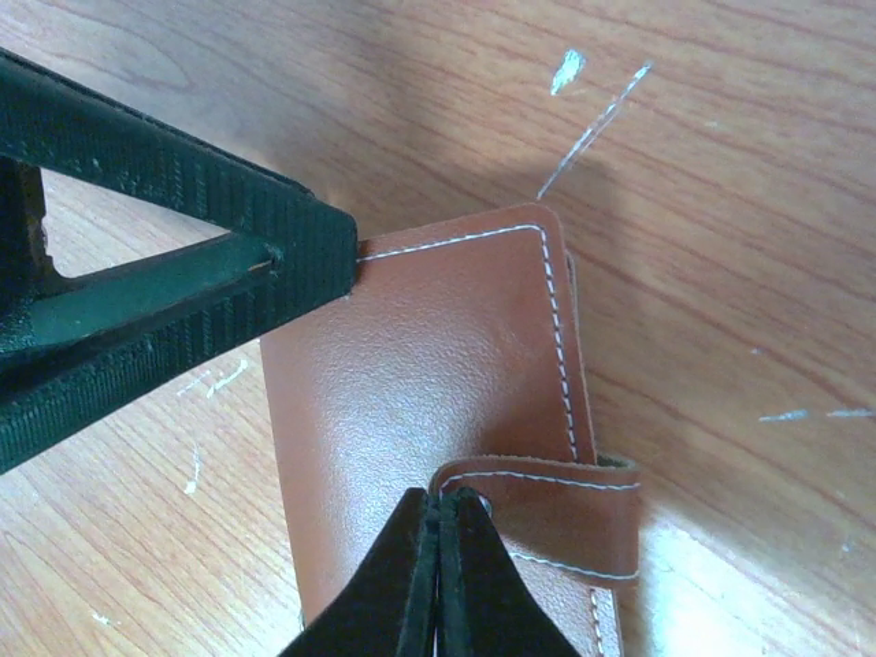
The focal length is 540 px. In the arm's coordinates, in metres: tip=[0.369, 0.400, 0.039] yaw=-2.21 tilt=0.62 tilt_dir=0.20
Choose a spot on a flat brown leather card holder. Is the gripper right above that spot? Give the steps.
Flat brown leather card holder: pixel (411, 383)
Going straight down, the gripper lands at: (498, 466)
Error right in the picture ≈ -0.011 m
Error up in the picture ≈ 0.021 m
Picture right, in the arm's axes = (cos(yaw), sin(yaw)) = (cos(-2.21), sin(-2.21)) = (-0.597, -0.803)
Picture up, in the arm's axes = (-sin(yaw), cos(yaw)) = (0.803, -0.597)
Move = error right × picture right + error up × picture up = -0.011 × (-0.597, -0.803) + 0.021 × (0.803, -0.597) = (0.023, -0.004) m
Goal = tip + move = (0.369, 0.400) + (0.023, -0.004) = (0.392, 0.396) m
Distance to move = √(0.023² + (-0.004)²) = 0.023 m
Lined up (within 0.02 m)? 0.023 ≥ 0.02, so no
